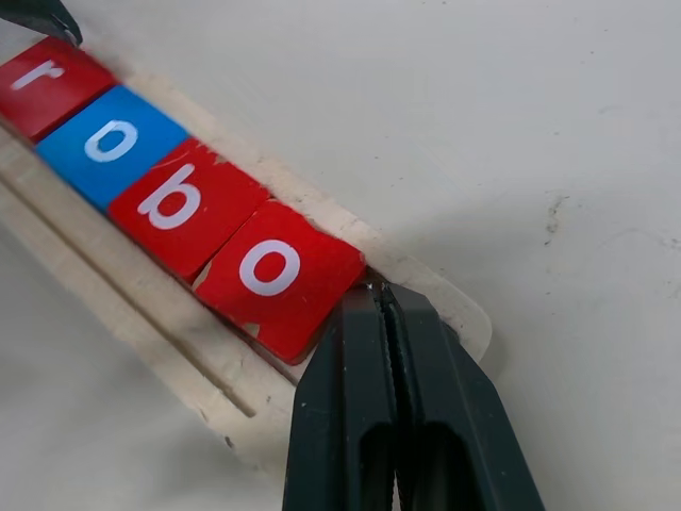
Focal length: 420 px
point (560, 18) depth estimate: 0.142 meters
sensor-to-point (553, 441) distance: 0.087 meters
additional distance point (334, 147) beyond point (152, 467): 0.036 meters
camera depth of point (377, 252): 0.101 meters
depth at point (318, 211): 0.109 meters
